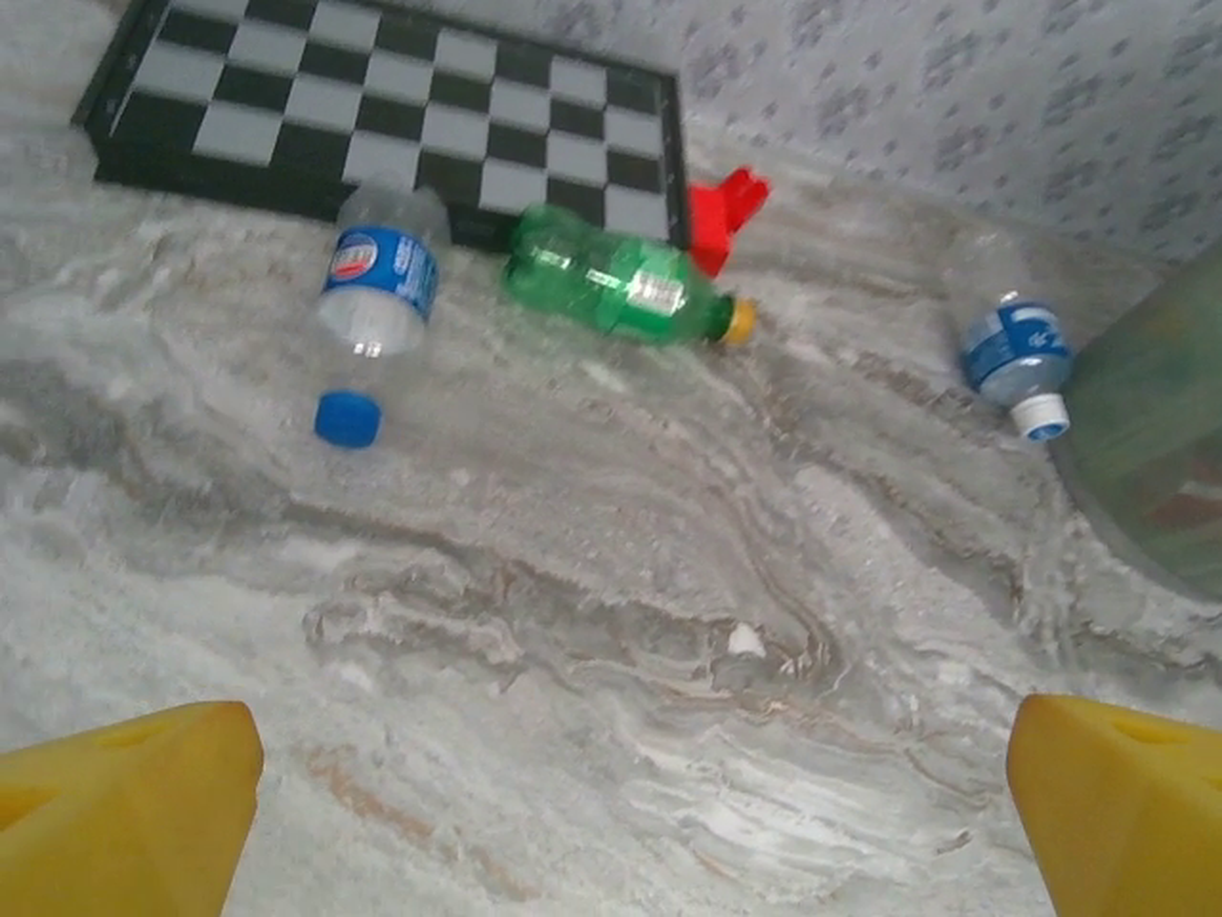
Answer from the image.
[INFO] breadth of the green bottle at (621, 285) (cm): 6
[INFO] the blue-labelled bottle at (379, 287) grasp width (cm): 5
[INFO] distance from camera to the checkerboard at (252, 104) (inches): 17
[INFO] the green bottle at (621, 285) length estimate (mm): 162
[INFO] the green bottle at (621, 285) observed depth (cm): 44
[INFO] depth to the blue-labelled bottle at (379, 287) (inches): 15
